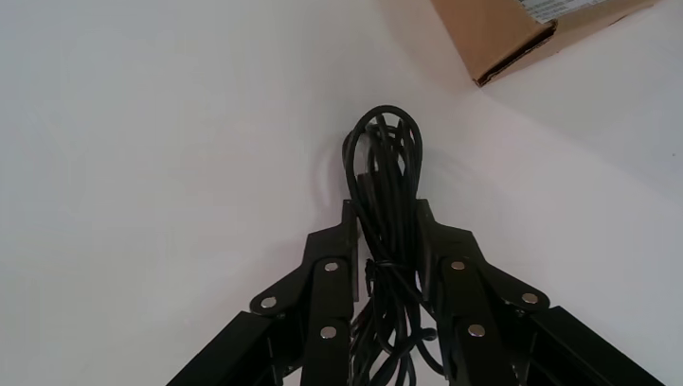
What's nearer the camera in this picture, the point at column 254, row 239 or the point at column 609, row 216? point at column 254, row 239
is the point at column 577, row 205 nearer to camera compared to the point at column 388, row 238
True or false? False
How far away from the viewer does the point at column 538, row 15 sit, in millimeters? 213
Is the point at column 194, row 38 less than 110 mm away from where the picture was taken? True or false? False
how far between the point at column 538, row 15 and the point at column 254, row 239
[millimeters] 183
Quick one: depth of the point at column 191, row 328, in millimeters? 146
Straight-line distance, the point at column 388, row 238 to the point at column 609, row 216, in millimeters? 145
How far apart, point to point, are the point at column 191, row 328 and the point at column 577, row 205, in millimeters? 189
